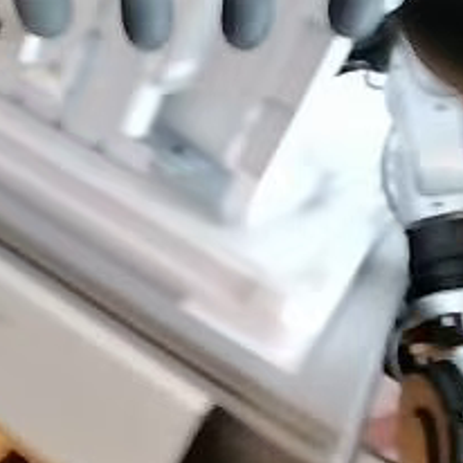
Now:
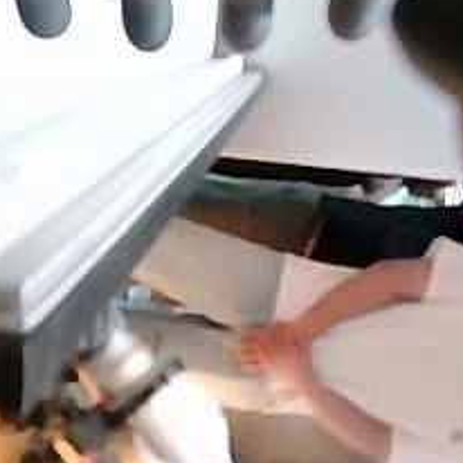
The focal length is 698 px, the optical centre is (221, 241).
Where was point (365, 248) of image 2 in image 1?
hidden
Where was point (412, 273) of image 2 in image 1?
out of view
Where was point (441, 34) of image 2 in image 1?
on the gripper
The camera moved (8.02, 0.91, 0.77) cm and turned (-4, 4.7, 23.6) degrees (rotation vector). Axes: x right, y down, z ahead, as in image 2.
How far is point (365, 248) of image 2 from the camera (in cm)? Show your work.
Match in image 1: hidden, so can't triangulate
Estimated depth ≈ 123.4 cm
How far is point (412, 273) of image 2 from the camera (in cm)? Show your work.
Match in image 1: out of view, so can't triangulate
Estimated depth ≈ 104.9 cm
